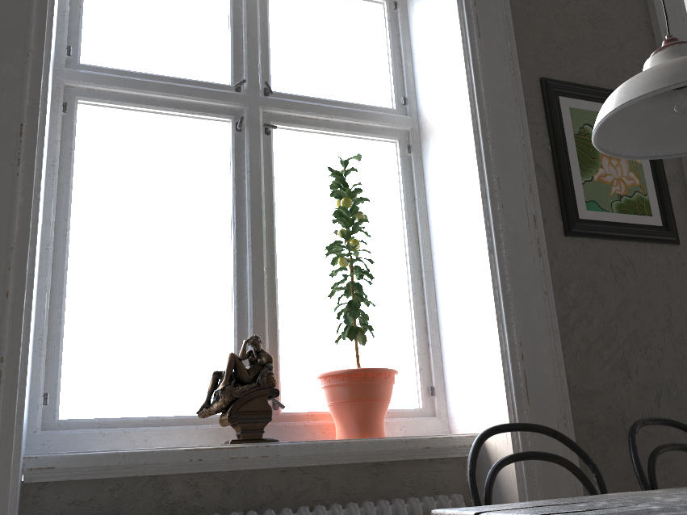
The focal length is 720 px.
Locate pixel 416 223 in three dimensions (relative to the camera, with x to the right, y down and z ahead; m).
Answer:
(0.28, -0.13, 2.72)

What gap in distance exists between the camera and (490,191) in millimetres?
2368

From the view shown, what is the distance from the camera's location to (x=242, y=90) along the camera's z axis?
8.56 feet

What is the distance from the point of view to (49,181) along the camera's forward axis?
2.23 meters

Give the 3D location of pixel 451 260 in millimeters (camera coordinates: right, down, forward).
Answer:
(384, 10, 2533)

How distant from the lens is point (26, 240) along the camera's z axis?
5.84 feet

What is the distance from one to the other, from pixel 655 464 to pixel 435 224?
3.58 ft

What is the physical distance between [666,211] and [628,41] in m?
0.75

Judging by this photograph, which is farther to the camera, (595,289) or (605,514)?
(595,289)

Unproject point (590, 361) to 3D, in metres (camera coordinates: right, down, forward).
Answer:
(0.81, 0.34, 2.35)

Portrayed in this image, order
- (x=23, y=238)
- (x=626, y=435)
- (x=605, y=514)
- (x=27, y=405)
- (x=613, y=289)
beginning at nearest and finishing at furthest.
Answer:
(x=605, y=514)
(x=23, y=238)
(x=27, y=405)
(x=626, y=435)
(x=613, y=289)

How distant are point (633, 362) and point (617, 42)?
1.30 meters

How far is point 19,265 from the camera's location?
1758mm

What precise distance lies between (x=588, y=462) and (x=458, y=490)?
481mm

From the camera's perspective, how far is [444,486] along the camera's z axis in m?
2.27

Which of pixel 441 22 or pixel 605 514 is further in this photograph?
pixel 441 22

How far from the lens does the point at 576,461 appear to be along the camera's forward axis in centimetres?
218

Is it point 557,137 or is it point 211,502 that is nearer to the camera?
point 211,502

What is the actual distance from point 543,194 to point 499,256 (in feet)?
1.12

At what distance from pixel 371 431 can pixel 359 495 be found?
0.62 feet

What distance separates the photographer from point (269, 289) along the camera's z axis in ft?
7.96

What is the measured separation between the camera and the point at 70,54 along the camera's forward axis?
7.83 feet

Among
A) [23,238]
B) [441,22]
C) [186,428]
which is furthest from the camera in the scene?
[441,22]
